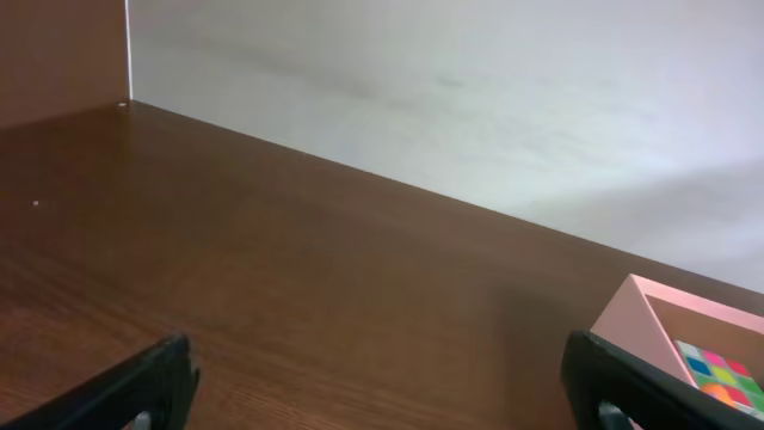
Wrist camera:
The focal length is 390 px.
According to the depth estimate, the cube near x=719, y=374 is thirty-one centimetres from the camera.
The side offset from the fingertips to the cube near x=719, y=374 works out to twenty-seven centimetres to the right.
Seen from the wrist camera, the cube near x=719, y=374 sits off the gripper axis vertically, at eighteen centimetres down.
